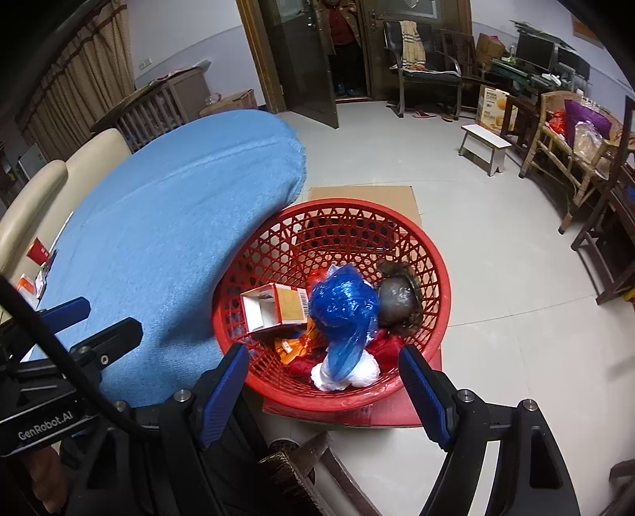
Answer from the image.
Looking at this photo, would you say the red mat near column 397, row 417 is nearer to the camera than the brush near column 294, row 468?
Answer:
No.
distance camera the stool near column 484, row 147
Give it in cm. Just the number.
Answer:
103.4
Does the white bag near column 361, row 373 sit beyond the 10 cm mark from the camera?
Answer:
Yes.
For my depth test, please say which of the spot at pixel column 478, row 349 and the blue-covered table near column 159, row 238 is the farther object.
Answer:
spot at pixel column 478, row 349
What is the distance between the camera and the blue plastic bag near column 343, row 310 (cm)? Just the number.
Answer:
16.8
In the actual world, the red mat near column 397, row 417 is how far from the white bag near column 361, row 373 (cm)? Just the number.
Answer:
13.2
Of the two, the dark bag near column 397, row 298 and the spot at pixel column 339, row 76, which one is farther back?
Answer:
spot at pixel column 339, row 76
